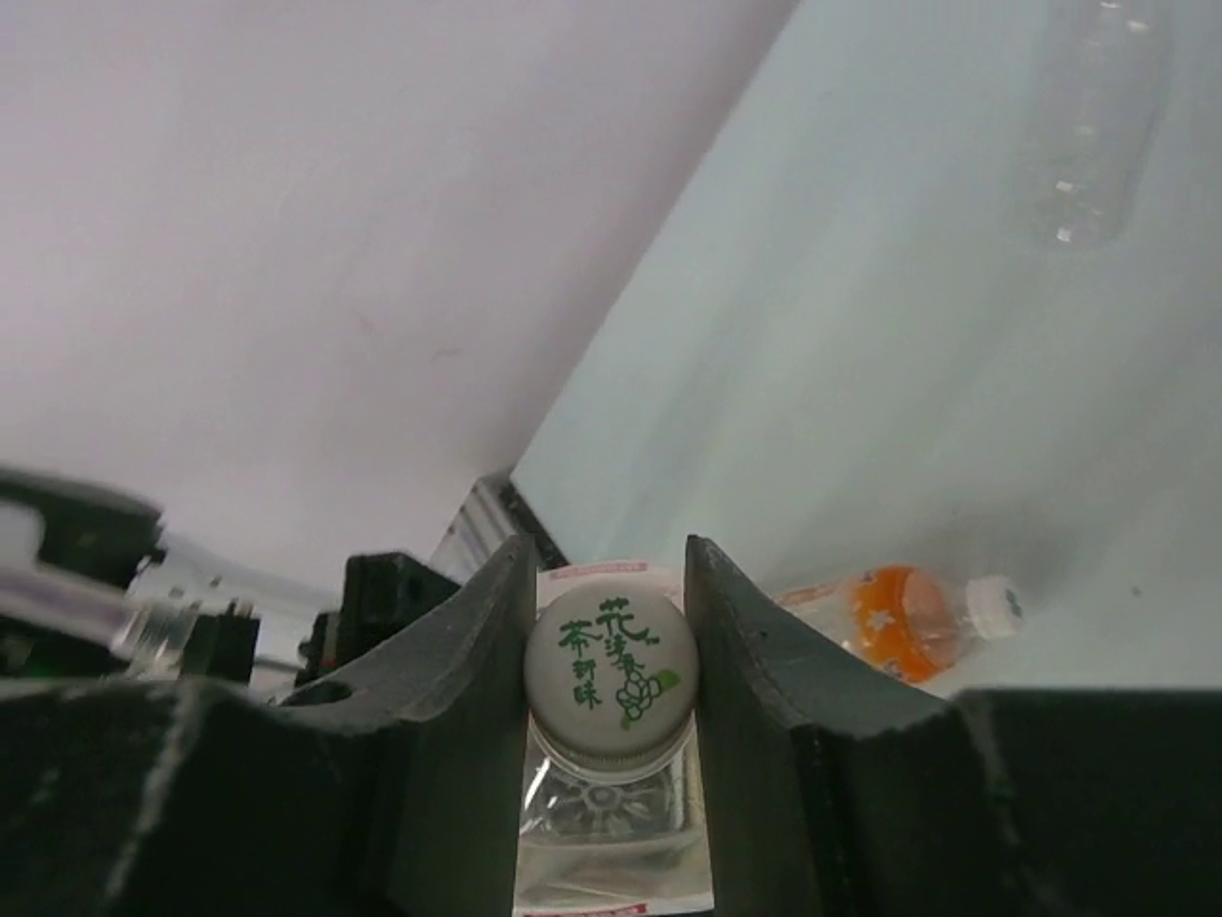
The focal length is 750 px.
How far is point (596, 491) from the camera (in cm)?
73.4
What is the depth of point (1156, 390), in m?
0.389
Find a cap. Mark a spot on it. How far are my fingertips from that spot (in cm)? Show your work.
Where the fingertips would meet: at (613, 547), depth: about 14.9 cm
Cap: at (613, 663), depth: about 13.0 cm
Forward = object depth - fingertip depth = 13.0 - 14.9 = -1.9 cm
Right of the fingertips: about 0.0 cm
Down from the fingertips: about 1.8 cm
Straight-line distance = sqrt(forward^2 + right^2 + down^2) = sqrt((-1.9)^2 + 0.0^2 + 1.8^2) = 2.6 cm
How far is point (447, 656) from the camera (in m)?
0.085
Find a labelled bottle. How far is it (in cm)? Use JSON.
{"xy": [909, 621], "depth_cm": 39.1}
